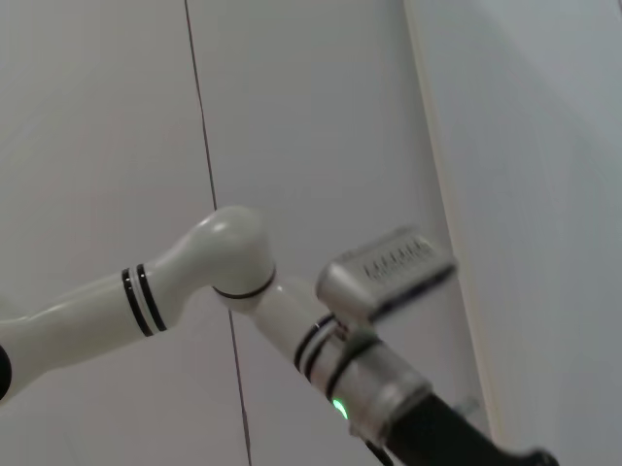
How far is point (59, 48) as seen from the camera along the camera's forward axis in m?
0.782

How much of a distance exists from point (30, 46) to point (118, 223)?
0.853ft

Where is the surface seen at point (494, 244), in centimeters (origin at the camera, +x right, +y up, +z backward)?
(24.0, -1.3, -80.2)

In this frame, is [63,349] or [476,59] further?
[476,59]

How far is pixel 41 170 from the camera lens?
0.745 m

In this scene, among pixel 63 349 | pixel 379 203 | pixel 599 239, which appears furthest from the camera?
pixel 379 203

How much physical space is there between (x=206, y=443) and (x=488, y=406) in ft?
1.296

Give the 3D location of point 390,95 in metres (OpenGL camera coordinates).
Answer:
(0.112, 0.214, -0.907)

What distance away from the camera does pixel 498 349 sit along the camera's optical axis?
2.698ft

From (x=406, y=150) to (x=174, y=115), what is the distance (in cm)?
34.6

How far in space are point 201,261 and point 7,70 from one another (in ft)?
1.596

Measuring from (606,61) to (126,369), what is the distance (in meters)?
0.640

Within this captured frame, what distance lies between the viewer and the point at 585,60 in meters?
0.620

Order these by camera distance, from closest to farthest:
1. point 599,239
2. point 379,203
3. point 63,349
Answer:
point 63,349 < point 599,239 < point 379,203

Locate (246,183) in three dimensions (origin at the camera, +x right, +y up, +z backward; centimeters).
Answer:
(-9.9, 7.2, -81.7)

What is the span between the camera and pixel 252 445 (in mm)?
757

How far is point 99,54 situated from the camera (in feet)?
2.604

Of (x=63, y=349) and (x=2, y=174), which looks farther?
(x=2, y=174)

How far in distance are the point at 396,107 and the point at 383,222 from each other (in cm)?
18.4

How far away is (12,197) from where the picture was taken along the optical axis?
0.730m

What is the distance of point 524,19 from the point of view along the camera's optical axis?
691mm

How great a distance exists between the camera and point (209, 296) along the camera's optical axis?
771 mm

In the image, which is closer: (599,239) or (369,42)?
(599,239)
